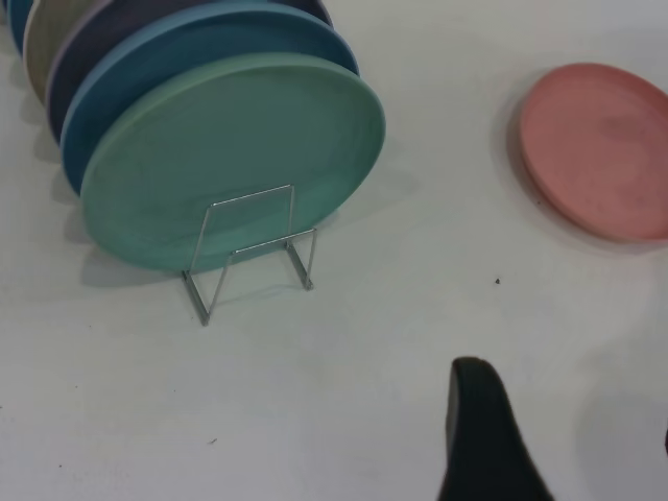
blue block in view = no
